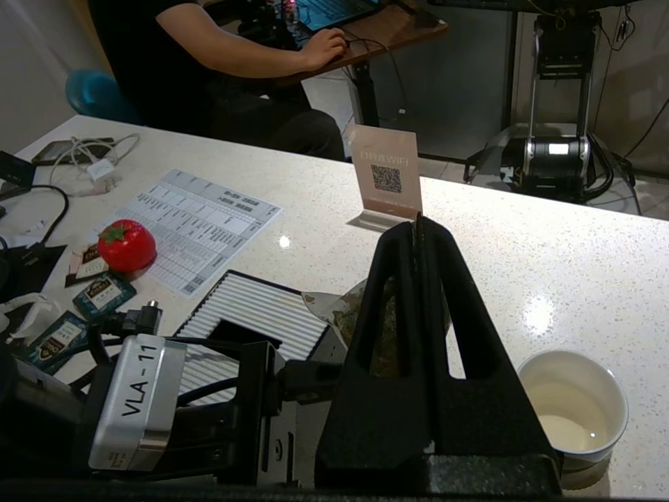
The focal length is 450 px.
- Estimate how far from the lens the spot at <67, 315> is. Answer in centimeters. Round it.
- approx. 72 centimeters
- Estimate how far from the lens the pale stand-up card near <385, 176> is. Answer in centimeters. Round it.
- approx. 63 centimeters
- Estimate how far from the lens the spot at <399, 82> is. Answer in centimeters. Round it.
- approx. 182 centimeters
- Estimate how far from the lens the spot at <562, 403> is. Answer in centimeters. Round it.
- approx. 40 centimeters
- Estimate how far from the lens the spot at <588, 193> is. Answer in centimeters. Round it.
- approx. 143 centimeters
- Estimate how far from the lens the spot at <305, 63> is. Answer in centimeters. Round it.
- approx. 115 centimeters
